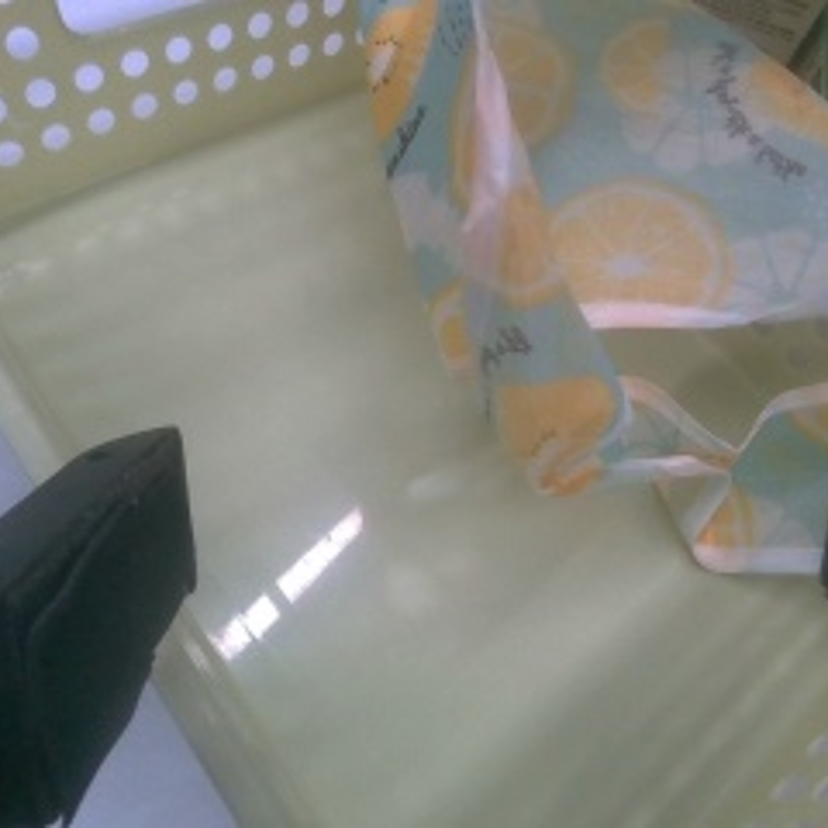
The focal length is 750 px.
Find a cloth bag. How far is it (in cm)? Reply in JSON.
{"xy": [712, 291], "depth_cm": 20.1}
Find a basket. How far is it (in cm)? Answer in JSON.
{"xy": [457, 650], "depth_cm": 20.0}
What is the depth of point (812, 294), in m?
0.19
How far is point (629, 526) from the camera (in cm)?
22.7
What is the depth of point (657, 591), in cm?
21.8
